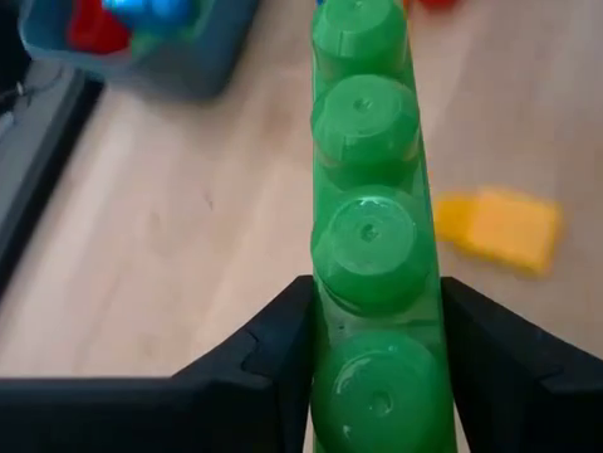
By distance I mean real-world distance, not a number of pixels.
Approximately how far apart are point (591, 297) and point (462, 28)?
0.173 meters

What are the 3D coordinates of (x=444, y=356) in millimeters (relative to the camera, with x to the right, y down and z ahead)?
(29, 26, 79)

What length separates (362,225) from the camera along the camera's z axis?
0.080 meters

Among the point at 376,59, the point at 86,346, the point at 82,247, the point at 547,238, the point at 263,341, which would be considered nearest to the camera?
the point at 263,341

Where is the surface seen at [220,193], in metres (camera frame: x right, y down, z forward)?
(-0.058, -0.024, 0.302)

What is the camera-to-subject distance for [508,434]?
0.064m

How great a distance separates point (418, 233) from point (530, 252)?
131 millimetres

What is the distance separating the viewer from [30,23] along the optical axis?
30.7 cm

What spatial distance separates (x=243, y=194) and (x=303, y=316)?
0.219 meters

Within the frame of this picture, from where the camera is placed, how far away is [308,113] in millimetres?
283

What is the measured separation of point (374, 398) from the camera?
0.069 meters

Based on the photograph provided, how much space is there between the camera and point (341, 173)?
92 mm

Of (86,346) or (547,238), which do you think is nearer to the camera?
(547,238)

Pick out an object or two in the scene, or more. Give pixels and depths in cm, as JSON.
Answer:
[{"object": "long green brick", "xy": [368, 189], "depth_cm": 8.5}]

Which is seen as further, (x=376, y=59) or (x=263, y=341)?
(x=376, y=59)

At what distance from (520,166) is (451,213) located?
2.06 inches

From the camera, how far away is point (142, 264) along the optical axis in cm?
32.0

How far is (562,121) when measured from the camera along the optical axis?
208 mm
